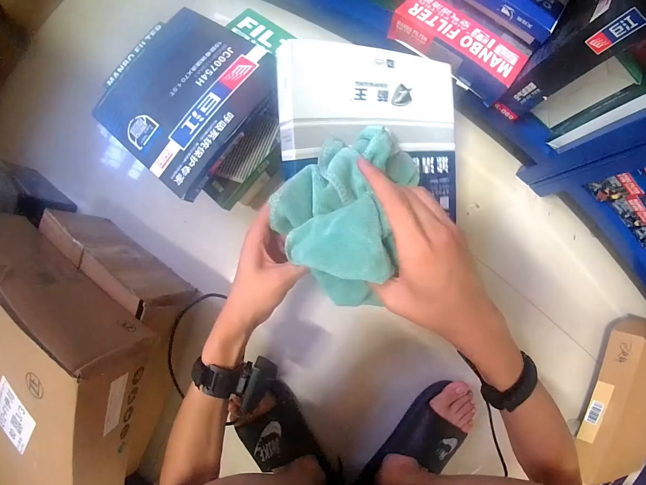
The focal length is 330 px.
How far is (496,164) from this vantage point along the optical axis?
1.769ft

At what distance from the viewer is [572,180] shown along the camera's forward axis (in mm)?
435

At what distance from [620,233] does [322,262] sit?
0.575 meters

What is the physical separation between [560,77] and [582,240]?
390mm

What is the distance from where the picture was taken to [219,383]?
0.322 meters

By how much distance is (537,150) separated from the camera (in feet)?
1.471

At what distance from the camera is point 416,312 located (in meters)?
0.266

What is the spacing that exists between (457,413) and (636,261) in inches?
19.39

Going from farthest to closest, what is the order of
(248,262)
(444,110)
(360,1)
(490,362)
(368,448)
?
(368,448), (360,1), (444,110), (248,262), (490,362)

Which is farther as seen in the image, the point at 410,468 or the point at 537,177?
the point at 537,177

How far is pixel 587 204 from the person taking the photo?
1.472 ft

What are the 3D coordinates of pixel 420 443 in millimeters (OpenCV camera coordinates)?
(148, 326, 452)

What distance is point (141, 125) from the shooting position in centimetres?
37.2

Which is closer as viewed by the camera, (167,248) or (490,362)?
(490,362)

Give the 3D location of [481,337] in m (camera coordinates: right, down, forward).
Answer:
(0.134, 0.081, 0.252)

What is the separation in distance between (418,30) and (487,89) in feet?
0.413

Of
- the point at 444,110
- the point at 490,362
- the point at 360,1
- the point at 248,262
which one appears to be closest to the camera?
the point at 490,362

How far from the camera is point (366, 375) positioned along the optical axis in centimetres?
52.0

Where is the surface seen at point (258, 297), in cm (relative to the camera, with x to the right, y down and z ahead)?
(-6.5, 5.4, 32.5)

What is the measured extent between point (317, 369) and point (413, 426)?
19.4cm

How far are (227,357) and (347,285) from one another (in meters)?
0.148

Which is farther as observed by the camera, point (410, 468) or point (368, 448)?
point (368, 448)

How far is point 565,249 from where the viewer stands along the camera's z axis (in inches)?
20.39
